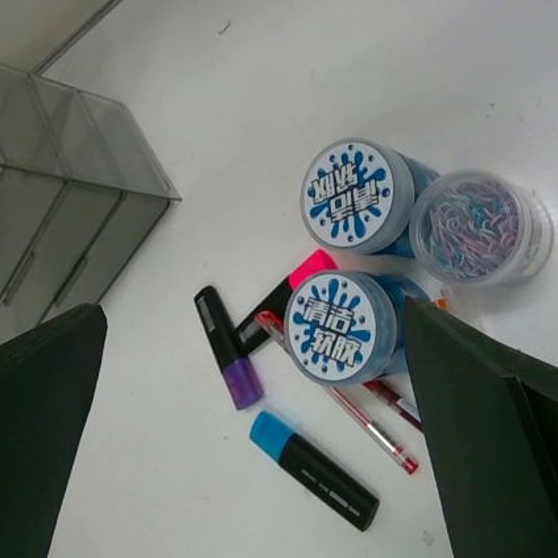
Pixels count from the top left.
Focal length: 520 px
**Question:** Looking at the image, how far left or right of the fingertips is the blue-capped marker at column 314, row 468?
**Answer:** 1.4in right

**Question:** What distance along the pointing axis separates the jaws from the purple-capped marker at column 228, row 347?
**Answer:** around 4.9in

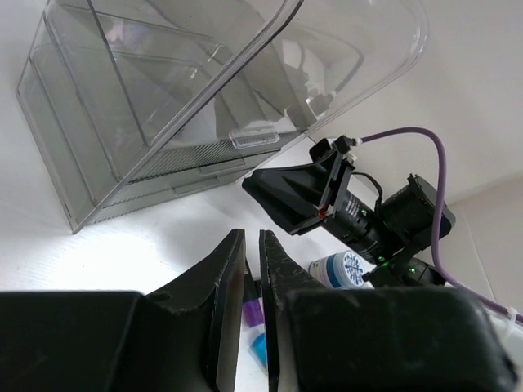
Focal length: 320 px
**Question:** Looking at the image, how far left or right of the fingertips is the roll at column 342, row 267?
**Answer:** 4.9in right

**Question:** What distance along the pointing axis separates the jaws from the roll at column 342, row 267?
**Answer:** around 5.6in

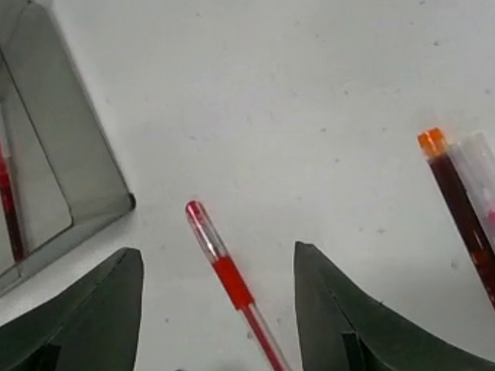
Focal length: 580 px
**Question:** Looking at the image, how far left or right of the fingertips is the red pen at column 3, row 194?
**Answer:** 7.1in left

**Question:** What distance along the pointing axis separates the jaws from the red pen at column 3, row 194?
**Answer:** around 8.2in

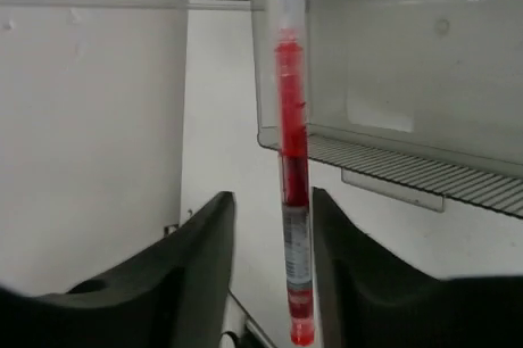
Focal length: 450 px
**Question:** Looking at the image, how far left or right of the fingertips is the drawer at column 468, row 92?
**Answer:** 4.1in right

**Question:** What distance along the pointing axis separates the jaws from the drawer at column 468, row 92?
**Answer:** around 3.7in

